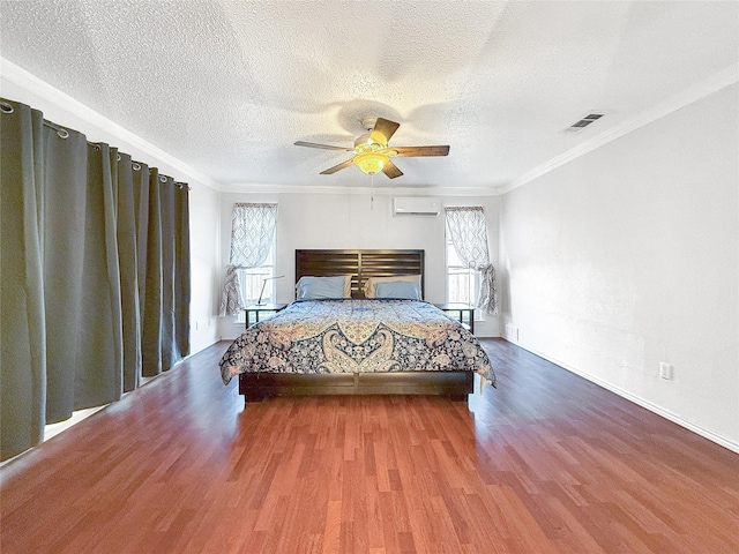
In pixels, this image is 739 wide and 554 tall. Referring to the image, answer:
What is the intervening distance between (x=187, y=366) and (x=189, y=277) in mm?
1050

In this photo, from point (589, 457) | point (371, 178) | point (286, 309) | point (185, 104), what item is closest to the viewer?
point (589, 457)

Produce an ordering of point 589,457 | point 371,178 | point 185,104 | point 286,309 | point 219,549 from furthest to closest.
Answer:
point 371,178
point 286,309
point 185,104
point 589,457
point 219,549

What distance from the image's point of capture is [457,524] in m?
1.50

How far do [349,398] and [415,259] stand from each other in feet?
9.41

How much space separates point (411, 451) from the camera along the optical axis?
2.10 m

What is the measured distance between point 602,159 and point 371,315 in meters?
2.73

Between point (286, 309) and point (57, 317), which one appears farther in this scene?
point (286, 309)

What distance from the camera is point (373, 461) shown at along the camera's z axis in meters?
2.00

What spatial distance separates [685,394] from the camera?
95.6 inches

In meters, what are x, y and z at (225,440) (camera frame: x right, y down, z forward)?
(-0.98, 1.11, 2.27)

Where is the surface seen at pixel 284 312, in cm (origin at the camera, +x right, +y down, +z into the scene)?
(-91, 38, 357)

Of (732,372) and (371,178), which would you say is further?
(371,178)

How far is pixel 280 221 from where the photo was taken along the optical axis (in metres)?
5.26

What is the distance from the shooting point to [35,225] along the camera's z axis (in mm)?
2010

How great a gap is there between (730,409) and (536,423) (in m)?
1.15

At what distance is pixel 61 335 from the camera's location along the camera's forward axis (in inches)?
89.7

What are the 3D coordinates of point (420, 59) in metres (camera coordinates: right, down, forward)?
(0.31, -1.31, 2.00)

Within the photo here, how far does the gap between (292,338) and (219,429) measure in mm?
841

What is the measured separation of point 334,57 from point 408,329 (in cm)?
206

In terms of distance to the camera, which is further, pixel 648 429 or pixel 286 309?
pixel 286 309

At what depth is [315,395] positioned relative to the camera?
118 inches

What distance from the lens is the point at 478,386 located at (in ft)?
10.8
